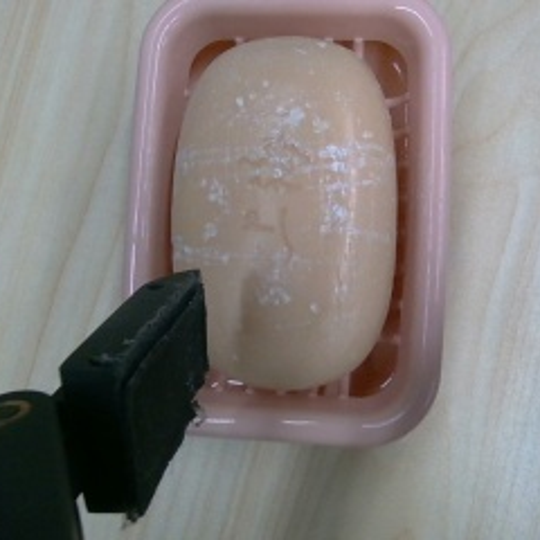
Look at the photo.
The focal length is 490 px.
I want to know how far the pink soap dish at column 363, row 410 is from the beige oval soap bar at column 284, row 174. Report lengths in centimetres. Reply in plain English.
A string stretched from the pink soap dish at column 363, row 410 to the beige oval soap bar at column 284, row 174 would measure 6 cm.
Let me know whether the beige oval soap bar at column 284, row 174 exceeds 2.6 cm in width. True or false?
True.
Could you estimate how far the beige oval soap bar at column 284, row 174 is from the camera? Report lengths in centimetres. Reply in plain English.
The beige oval soap bar at column 284, row 174 is at a depth of 12 cm.
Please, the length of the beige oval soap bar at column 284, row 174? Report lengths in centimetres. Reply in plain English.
The true length of the beige oval soap bar at column 284, row 174, not its pixel size, is 9 cm.
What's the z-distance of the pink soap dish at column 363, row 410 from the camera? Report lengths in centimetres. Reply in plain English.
Along the camera's viewing axis, the pink soap dish at column 363, row 410 is 13 cm out.
